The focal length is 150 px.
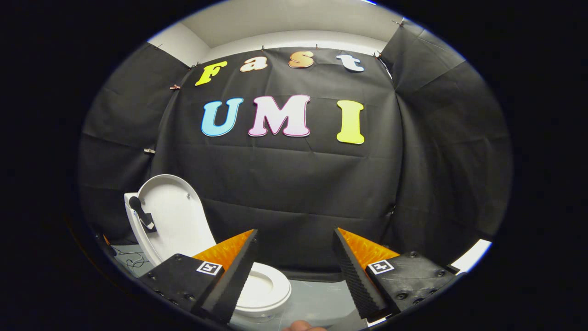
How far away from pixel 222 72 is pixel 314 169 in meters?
1.323

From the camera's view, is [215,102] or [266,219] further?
[215,102]

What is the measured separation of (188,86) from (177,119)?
1.656ft

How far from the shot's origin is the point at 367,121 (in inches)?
31.46

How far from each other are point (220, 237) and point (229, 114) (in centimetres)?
94.3

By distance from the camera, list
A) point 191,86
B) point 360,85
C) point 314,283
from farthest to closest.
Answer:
point 191,86 → point 360,85 → point 314,283

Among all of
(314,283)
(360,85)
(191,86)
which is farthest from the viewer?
(191,86)

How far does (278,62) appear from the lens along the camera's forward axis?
36.21 inches

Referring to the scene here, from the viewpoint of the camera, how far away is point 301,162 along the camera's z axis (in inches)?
31.52

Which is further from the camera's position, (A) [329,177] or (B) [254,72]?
(B) [254,72]

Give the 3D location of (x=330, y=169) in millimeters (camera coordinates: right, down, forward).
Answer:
(172, -13, 784)

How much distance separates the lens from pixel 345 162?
2.570 ft

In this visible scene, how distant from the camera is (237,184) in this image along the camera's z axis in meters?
0.820

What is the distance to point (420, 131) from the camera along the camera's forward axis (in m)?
0.637

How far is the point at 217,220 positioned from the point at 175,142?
839mm

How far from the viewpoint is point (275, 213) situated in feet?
2.585

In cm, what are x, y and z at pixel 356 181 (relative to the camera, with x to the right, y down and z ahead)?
(32.5, 6.4, 78.1)

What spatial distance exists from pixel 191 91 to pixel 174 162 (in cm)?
81.3

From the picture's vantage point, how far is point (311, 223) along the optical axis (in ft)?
2.535

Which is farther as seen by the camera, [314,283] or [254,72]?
[254,72]

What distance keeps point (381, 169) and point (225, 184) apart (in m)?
0.928

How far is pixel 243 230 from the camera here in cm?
79.1

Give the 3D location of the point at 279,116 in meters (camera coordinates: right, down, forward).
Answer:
(-0.105, -0.381, 0.843)
